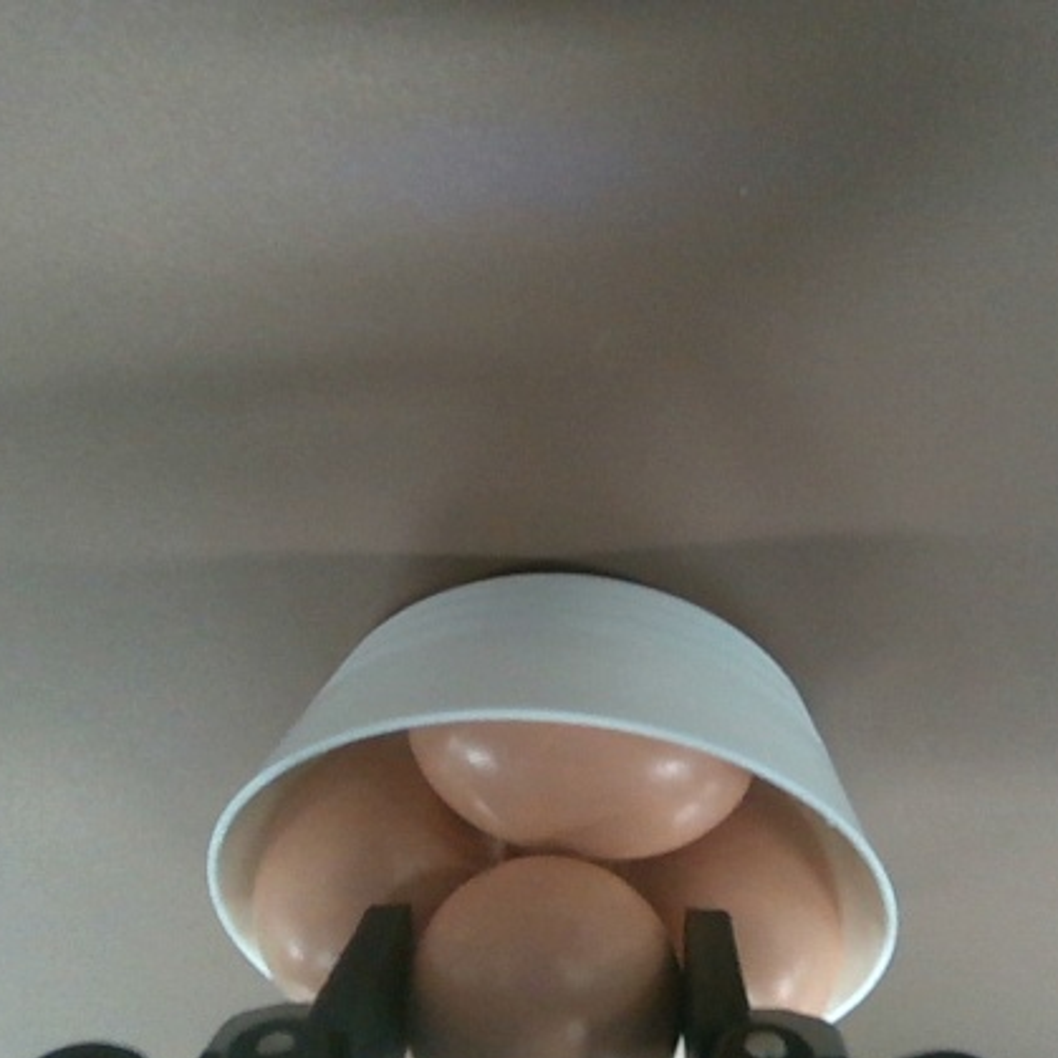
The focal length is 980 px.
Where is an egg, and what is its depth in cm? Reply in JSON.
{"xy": [597, 794], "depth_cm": 14.9}
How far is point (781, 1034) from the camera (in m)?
0.117
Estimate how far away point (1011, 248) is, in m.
0.133
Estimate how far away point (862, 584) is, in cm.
17.4
